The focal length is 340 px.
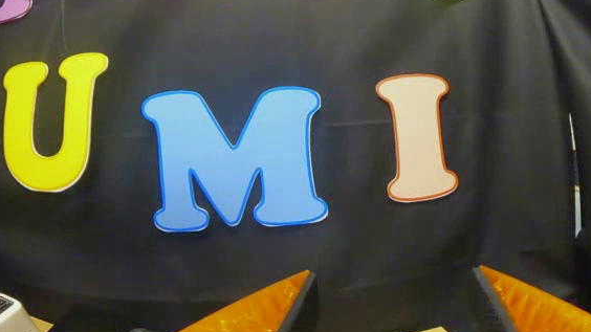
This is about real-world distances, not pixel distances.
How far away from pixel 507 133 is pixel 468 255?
0.32 m

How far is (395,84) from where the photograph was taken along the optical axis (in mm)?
617

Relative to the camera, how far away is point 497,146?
62.9cm

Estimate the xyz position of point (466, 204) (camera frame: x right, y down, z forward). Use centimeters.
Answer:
(35.9, 10.2, 64.3)

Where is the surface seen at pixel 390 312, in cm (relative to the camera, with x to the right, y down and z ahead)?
(18.2, 36.5, 64.0)

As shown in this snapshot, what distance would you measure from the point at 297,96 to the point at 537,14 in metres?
0.61

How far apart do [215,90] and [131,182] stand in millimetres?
251

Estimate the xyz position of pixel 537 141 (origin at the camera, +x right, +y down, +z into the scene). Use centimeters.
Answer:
(52.0, -5.1, 58.9)

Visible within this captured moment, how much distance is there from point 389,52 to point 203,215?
504 mm

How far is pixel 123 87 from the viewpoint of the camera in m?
0.56

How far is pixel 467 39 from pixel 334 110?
362 mm

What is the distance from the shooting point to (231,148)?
595 millimetres

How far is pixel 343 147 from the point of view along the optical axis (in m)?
0.62

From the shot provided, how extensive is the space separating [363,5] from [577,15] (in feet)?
1.66

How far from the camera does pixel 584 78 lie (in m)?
0.49

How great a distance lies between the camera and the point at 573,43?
0.50 m

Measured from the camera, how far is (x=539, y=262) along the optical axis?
1.971 ft

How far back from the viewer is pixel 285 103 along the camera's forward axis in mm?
601
